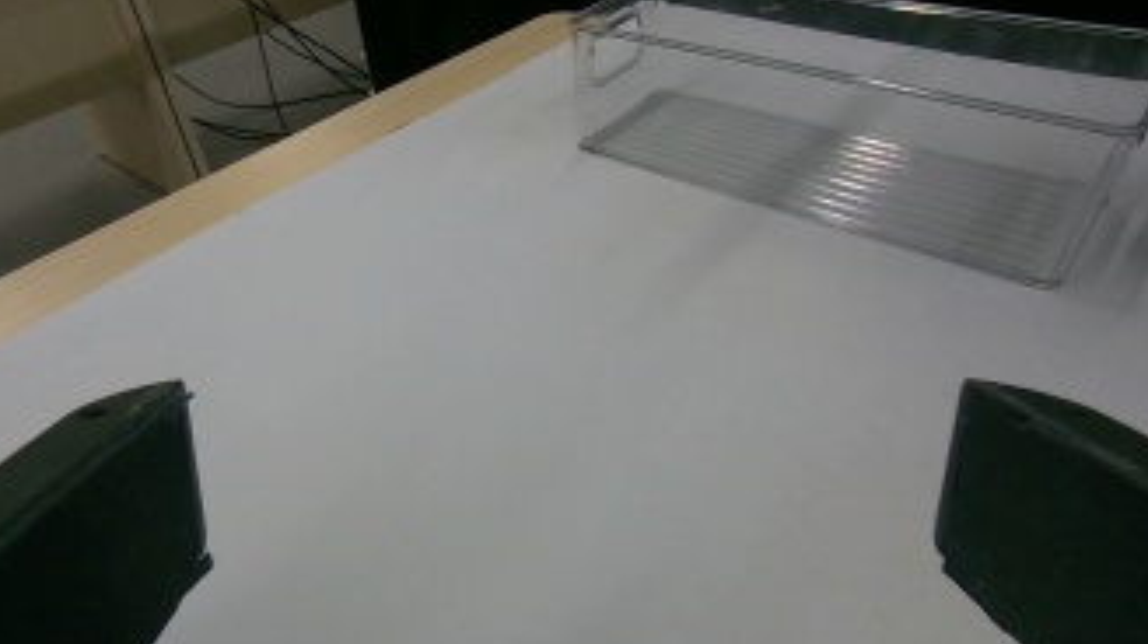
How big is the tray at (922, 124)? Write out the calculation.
Actual size ~ 25.5 cm
Opposite edges: (576, 93), (1125, 162)
Size in the image = sqrt((1125 - 576)**2 + (162 - 93)**2) = 553 px
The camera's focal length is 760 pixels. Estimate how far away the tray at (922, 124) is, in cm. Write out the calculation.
Distance = focal length * actual size / size in the image = 760 * 25.5 / 553 = 35.0 cm
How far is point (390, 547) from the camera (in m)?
0.255
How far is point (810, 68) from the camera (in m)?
0.334
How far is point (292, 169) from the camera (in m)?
0.499
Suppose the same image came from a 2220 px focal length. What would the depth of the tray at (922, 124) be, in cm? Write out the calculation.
Distance = focal length * actual size / size in the image = 2220 * 25.5 / 553 = 102.4 cm
